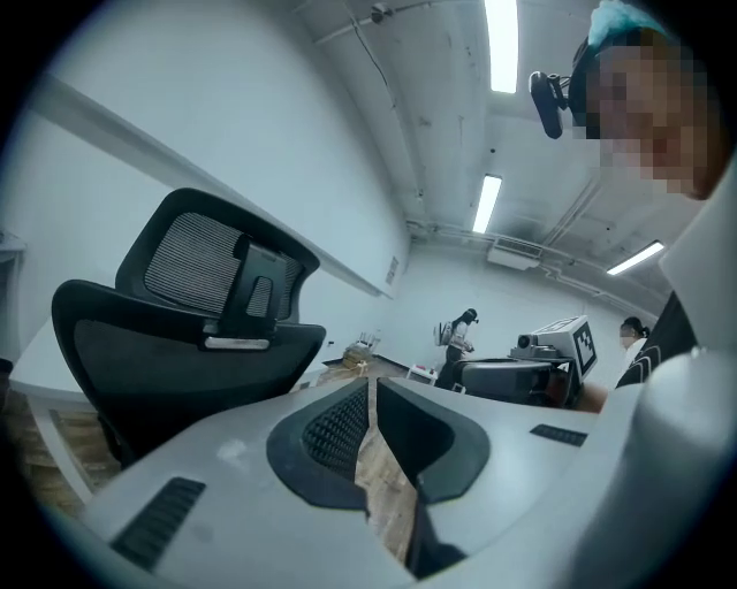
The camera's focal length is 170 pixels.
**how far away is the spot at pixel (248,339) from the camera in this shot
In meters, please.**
~0.21 m

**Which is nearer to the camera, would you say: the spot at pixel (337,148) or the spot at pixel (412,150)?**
the spot at pixel (337,148)

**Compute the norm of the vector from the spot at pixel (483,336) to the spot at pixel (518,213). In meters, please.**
~2.38 m

